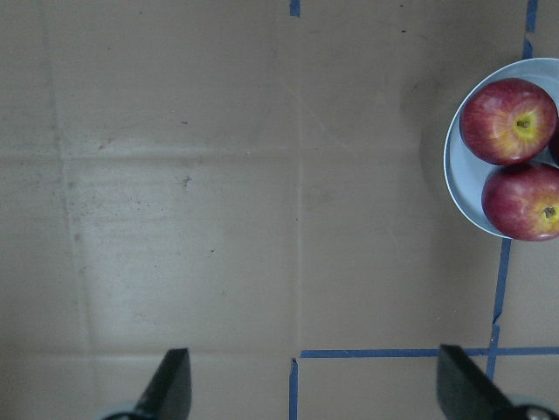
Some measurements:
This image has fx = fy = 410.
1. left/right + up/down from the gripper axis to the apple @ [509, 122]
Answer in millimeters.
The gripper should go 186 mm to the right and 114 mm up.
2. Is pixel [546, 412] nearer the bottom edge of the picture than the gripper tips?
Yes.
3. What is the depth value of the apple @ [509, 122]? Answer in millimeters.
Close to 355 mm.
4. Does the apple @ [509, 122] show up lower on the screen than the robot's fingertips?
No.
